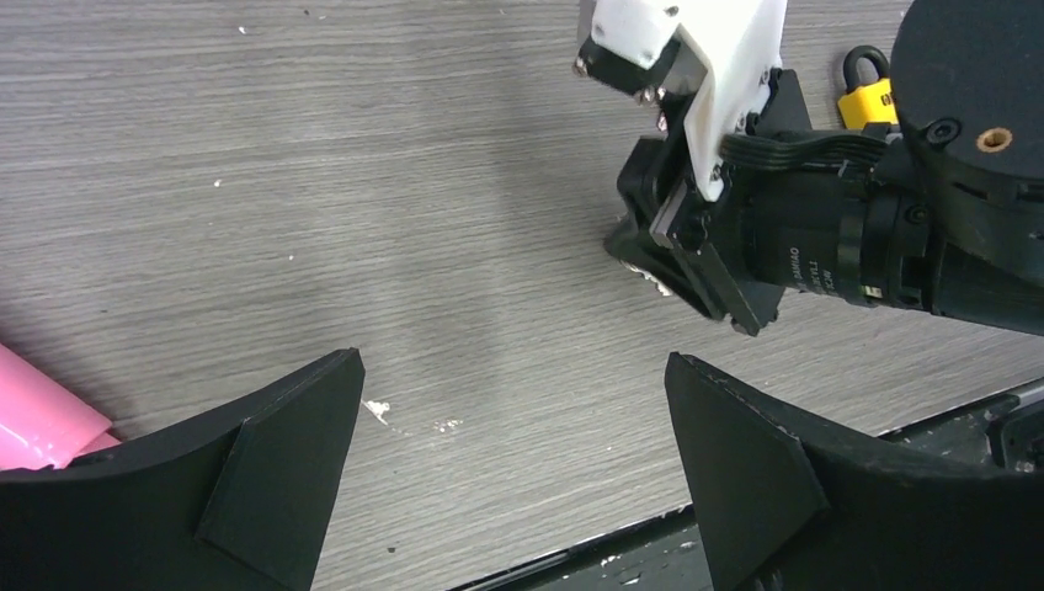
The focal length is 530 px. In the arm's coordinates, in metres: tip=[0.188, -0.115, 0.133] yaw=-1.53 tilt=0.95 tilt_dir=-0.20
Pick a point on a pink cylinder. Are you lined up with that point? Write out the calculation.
Pink cylinder: at (52, 427)
Going straight down, the gripper lands at: (436, 342)
Offset right in the picture: about -0.149 m
Offset up in the picture: about -0.028 m
Picture right, in the arm's axes = (cos(yaw), sin(yaw)) = (cos(-1.53), sin(-1.53)) = (0.041, -0.999)
Picture up, in the arm's axes = (-sin(yaw), cos(yaw)) = (0.999, 0.041)
Move = offset right * picture right + offset up * picture up = -0.149 * (0.041, -0.999) + (-0.028) * (0.999, 0.041) = (-0.034, 0.148) m
New position = tip + move = (0.188, -0.115) + (-0.034, 0.148) = (0.154, 0.033) m
Length of the move = sqrt((-0.034)^2 + 0.148^2) = 0.152 m
Lined up (within 0.02 m)? 0.152 >= 0.02, so no
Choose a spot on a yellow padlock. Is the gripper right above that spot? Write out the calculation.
Yellow padlock: at (868, 105)
Going straight down, the gripper lands at: (436, 342)
Offset right in the picture: about 0.272 m
Offset up in the picture: about 0.148 m
Picture right, in the arm's axes = (cos(yaw), sin(yaw)) = (cos(-1.53), sin(-1.53)) = (0.041, -0.999)
Picture up, in the arm's axes = (-sin(yaw), cos(yaw)) = (0.999, 0.041)
Move = offset right * picture right + offset up * picture up = 0.272 * (0.041, -0.999) + 0.148 * (0.999, 0.041) = (0.159, -0.266) m
New position = tip + move = (0.188, -0.115) + (0.159, -0.266) = (0.347, -0.381) m
Length of the move = sqrt(0.159^2 + (-0.266)^2) = 0.310 m
Lined up (within 0.02 m)? 0.310 >= 0.02, so no
